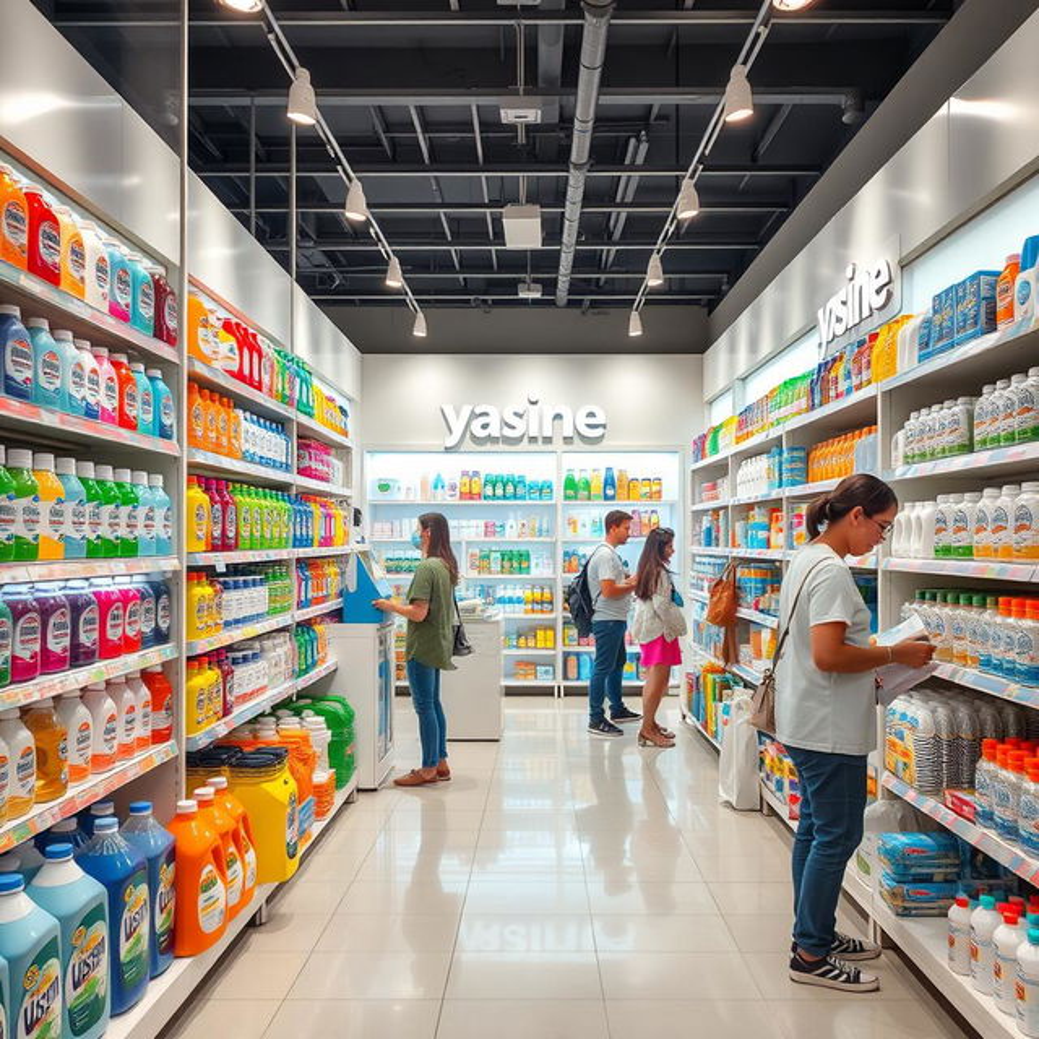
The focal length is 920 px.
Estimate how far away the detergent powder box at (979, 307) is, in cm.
309.0
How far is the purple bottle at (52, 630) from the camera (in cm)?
259.2
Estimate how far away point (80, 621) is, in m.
2.756
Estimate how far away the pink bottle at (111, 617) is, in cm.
292.8
